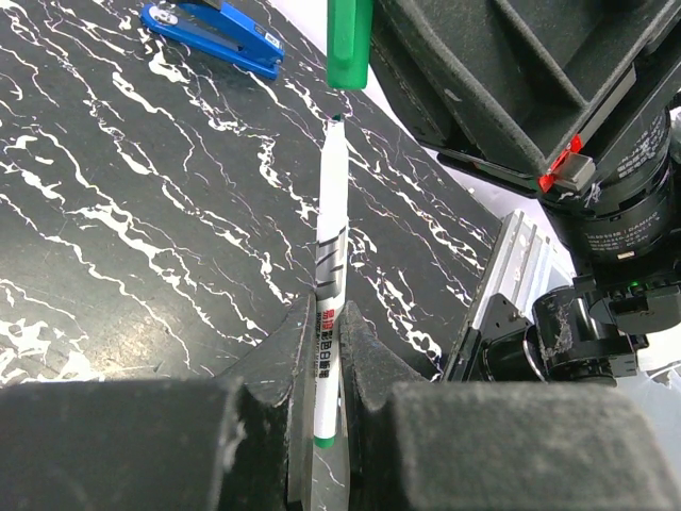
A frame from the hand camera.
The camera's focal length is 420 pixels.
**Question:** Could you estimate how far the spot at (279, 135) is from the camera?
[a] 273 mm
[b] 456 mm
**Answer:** [b] 456 mm

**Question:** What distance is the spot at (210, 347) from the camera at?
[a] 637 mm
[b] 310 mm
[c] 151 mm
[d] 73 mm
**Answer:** [b] 310 mm

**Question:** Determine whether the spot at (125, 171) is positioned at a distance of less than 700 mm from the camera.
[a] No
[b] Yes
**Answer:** [b] Yes

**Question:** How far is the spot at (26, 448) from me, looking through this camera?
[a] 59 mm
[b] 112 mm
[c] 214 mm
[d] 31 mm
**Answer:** [d] 31 mm

